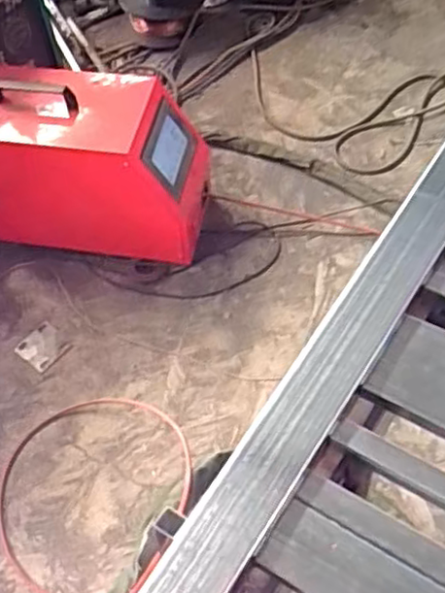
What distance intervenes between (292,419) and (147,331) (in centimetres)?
112.0

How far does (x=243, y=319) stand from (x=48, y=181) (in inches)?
21.34

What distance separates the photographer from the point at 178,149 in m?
1.61

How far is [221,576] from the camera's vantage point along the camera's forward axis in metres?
0.45

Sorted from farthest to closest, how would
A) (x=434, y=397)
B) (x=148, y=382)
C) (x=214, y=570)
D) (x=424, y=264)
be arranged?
(x=148, y=382) → (x=424, y=264) → (x=434, y=397) → (x=214, y=570)

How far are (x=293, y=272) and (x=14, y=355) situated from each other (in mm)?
686

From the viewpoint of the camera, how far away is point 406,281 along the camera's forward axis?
581mm

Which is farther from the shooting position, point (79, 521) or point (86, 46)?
point (86, 46)

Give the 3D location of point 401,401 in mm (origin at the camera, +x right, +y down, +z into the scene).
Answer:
(137, 81, 541)

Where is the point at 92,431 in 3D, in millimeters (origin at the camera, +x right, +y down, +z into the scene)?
(-279, 291, 1458)

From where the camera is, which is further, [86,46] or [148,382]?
[86,46]

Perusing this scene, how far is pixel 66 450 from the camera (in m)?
1.44

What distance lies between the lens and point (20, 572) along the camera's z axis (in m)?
1.28

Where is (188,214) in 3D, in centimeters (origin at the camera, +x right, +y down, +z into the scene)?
(-8.3, -18.8, 163.4)

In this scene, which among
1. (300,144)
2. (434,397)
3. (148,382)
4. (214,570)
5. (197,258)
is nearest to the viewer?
(214,570)

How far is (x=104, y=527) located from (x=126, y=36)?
5.125 ft

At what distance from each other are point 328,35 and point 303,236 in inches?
31.77

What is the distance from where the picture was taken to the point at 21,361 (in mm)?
1573

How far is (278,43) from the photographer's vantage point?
219.5 cm

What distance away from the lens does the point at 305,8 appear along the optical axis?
87.83 inches

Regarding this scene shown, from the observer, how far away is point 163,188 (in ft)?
5.00

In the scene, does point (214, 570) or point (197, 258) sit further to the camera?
point (197, 258)

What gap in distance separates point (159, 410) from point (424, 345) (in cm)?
96.8
